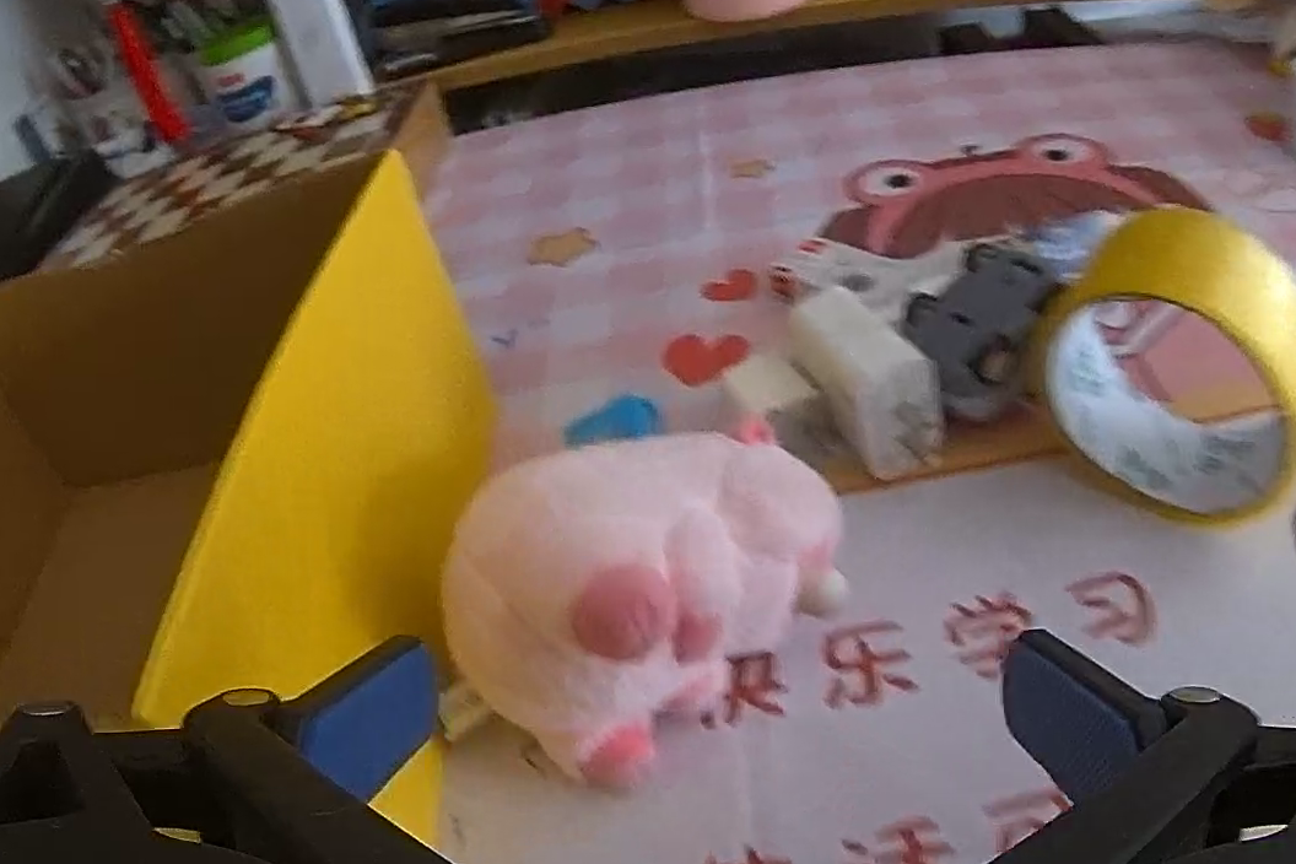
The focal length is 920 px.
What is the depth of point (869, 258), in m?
0.366
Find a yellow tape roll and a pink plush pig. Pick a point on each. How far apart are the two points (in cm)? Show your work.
Yellow tape roll: pixel (1186, 468), depth ≈ 27.1 cm
Pink plush pig: pixel (606, 573), depth ≈ 18.8 cm
Offset in the image plane ≈ 17.5 cm
Depth offset = 27.1 − 18.8 = 8.3 cm
Total distance = √(offset in the image plane² + depth offset²) = √(17.5² + 8.3²) = 19.4 cm
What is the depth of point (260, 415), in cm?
18.1
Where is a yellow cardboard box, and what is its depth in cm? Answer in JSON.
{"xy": [169, 474], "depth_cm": 35.7}
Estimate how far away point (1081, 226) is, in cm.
33.2
